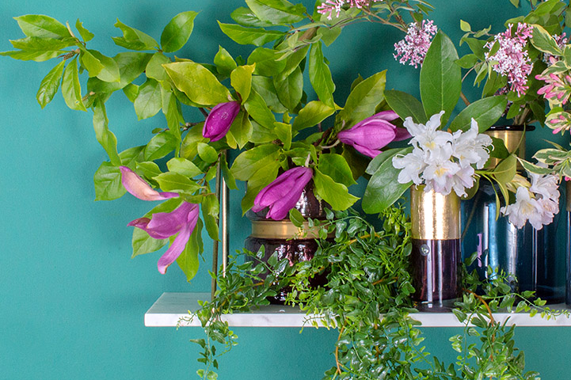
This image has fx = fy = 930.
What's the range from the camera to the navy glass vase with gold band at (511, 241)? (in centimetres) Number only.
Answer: 118.4
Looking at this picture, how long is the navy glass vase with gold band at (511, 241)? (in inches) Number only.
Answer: 8.9
